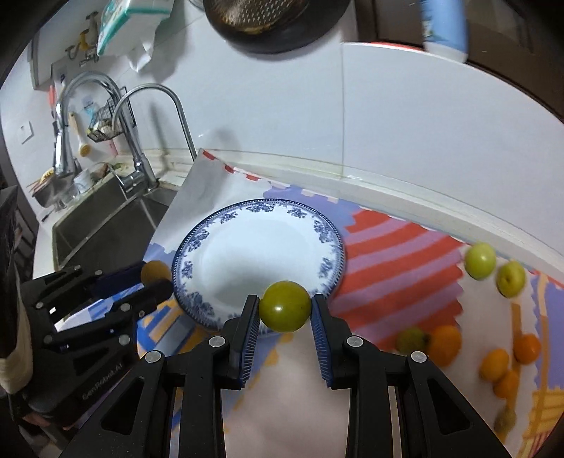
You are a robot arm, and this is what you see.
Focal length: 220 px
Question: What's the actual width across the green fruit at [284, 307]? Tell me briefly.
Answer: Close to 0.026 m.

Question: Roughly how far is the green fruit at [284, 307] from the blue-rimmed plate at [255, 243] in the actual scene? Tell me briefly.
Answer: About 0.185 m, straight-line.

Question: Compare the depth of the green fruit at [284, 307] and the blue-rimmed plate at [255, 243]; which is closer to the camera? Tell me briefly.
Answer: Closer: the green fruit

